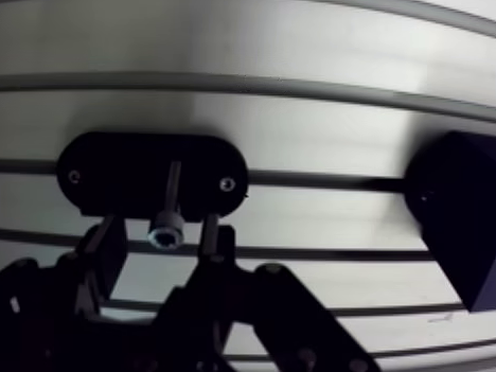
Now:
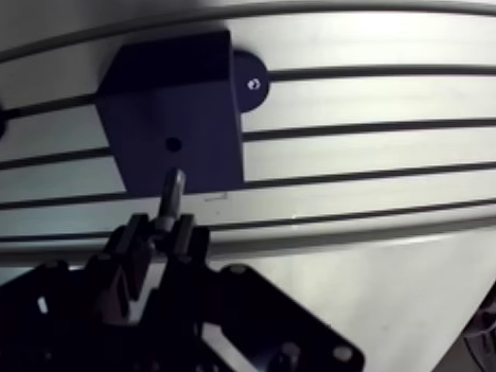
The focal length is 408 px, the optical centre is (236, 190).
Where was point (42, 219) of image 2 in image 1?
hidden
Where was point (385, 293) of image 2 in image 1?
out of view
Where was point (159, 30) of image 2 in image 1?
[490, 124]
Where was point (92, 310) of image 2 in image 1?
on the gripper
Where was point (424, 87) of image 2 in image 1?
out of view
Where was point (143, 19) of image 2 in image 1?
[475, 107]
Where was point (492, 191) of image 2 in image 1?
out of view
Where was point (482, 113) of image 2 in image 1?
out of view
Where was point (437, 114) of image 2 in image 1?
out of view
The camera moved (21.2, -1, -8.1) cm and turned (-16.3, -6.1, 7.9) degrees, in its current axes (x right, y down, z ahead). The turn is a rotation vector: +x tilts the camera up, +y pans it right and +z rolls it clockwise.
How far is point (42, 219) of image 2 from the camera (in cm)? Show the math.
In image 1: hidden, so can't triangulate
Estimated depth ~ 37.4 cm
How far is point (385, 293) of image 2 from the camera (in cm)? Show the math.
In image 1: out of view, so can't triangulate
Estimated depth ~ 44.7 cm
